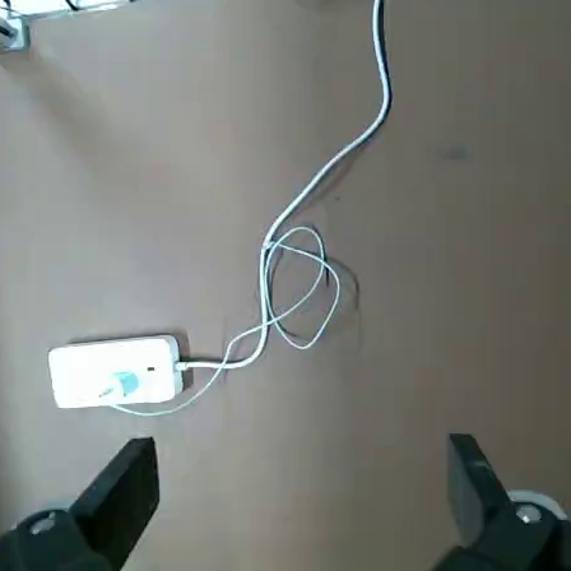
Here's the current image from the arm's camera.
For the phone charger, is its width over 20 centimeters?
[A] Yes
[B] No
B
